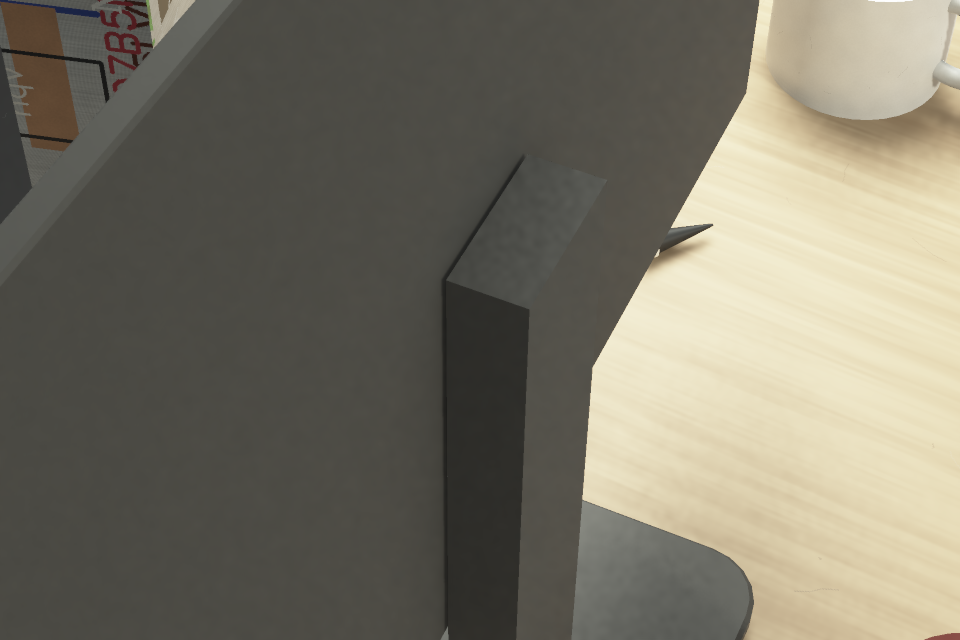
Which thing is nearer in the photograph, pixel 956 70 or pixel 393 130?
pixel 393 130

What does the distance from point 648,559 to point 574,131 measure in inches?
9.73

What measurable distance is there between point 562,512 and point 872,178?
37.4 centimetres

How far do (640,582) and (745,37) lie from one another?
0.744ft

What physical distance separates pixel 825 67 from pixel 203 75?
0.66 meters

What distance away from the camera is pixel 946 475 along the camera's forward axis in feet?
2.81

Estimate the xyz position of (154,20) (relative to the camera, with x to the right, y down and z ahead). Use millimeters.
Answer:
(-106, -98, 655)

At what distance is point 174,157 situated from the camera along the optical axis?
373 millimetres

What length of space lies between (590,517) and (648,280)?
0.15m

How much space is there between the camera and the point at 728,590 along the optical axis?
80.4cm

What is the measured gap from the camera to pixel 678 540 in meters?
0.82

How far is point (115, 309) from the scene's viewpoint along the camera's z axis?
371 millimetres

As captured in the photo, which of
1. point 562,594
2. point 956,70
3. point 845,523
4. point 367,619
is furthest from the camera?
point 956,70

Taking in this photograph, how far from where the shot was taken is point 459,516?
0.63 m

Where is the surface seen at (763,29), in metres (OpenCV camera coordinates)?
(0.148, -0.152, 1.048)

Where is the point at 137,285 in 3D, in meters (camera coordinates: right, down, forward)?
(-0.064, -0.006, 0.376)

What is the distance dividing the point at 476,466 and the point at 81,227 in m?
0.27

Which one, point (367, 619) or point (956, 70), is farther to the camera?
point (956, 70)

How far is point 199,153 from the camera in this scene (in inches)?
15.05

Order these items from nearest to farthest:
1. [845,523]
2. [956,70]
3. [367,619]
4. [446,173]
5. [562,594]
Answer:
[446,173]
[367,619]
[562,594]
[845,523]
[956,70]

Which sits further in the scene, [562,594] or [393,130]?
[562,594]

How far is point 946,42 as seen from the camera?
991 millimetres

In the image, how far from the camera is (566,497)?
0.66 meters
